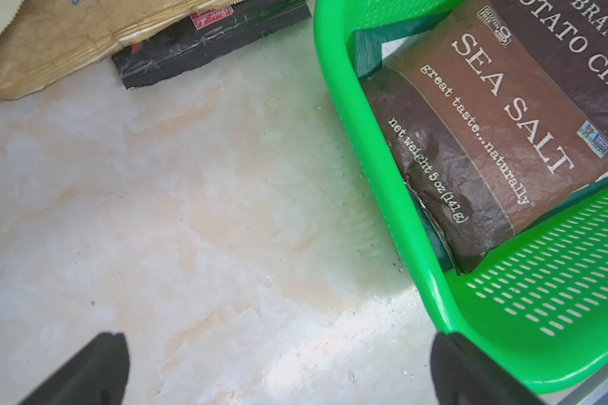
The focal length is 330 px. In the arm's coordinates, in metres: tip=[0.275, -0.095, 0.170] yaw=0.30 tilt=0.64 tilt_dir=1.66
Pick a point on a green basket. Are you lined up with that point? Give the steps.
Green basket: pixel (578, 288)
Going straight down, the gripper lands at: (236, 259)
Gap right in the image: about 0.220 m
Gap up in the image: about -0.012 m
Image right, in the arm's axes = (cos(yaw), sin(yaw)) = (cos(0.30), sin(0.30)) = (0.955, 0.296)
Image up, in the arm's axes = (-sin(yaw), cos(yaw)) = (-0.296, 0.955)
Move = gap right * image right + gap up * image up = 0.220 * (0.955, 0.296) + (-0.012) * (-0.296, 0.955) = (0.214, 0.054) m
Target = tip + move = (0.275, -0.095) + (0.214, 0.054) = (0.489, -0.041) m
Length of the move = sqrt(0.214^2 + 0.054^2) = 0.221 m
Lined up (within 0.02 m)? 0.221 >= 0.02, so no
